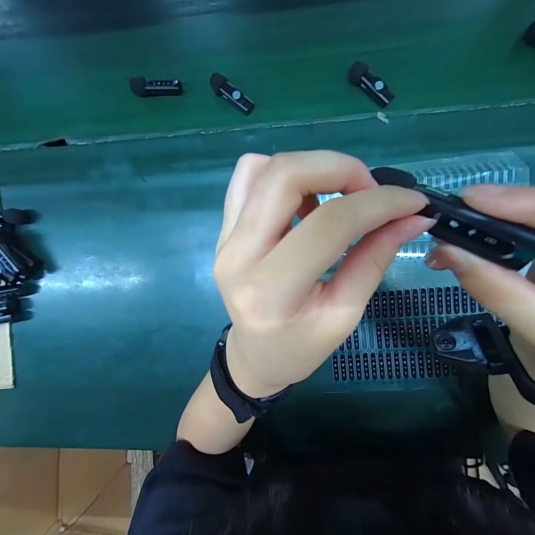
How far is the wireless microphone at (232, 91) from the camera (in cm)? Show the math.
Edges: (210, 76), (251, 113)
Actual span across the line of sight: about 7.0 cm
Span in pixels = sqrt((251 - 210)^2 + (113 - 76)^2) = 55 px
Focal length: about 250 px
Depth = focal length * actual span / span in pixels = 250 * 7.0 / 55 = 31.8 cm
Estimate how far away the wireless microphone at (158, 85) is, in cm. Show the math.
Edges: (129, 86), (182, 86)
Actual span across the line of sight: about 6.8 cm
Span in pixels = 182 - 129 = 53 px
Depth = focal length * actual span / span in pixels = 250 * 6.8 / 53 = 32.1 cm
